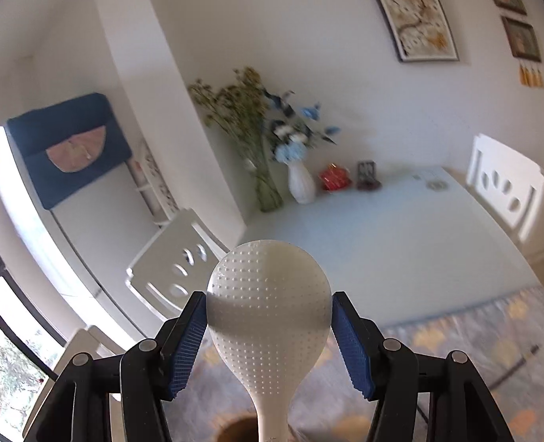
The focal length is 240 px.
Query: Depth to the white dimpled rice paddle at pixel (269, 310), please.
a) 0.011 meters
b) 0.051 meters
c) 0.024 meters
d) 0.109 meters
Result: d
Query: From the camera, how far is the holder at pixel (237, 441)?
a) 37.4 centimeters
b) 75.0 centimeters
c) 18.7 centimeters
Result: c
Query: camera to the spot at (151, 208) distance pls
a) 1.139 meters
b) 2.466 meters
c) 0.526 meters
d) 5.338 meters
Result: a
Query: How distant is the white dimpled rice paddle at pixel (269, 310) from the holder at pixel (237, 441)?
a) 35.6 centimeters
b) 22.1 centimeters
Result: b
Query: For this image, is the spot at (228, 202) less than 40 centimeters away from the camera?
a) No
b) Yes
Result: a
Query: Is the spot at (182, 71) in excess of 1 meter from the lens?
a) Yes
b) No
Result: b
